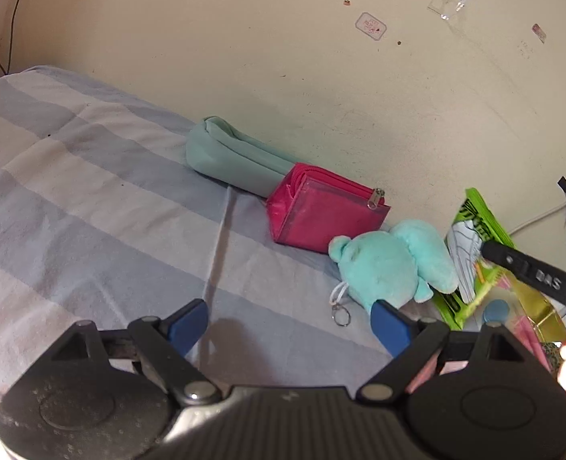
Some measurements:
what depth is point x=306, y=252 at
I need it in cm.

26.8 cm.

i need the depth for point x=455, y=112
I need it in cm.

32.9 cm.

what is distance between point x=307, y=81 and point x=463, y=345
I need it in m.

0.332 m.

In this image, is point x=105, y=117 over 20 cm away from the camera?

Yep.

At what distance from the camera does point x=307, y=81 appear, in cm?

33.0 cm.

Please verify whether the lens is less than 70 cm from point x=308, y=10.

Yep.

